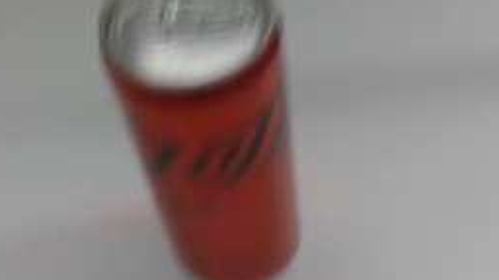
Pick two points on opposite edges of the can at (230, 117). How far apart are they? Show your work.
Physical size ~ 4.8 cm
Opposite edges: (138, 151), (285, 97)
Size in the image = sqrt((285 - 138)**2 + (151 - 97)**2) = 157 px
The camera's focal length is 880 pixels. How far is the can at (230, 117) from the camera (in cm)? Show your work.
Distance from the camera = focal length * physical size / size in the image = 880 * 4.8 / 157 = 26.9 cm
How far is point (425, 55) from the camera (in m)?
0.426
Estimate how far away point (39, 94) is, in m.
0.443
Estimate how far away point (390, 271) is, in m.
0.365
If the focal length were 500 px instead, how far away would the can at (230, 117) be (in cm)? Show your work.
Distance from the camera = focal length * physical size / size in the image = 500 * 4.8 / 157 = 15.3 cm
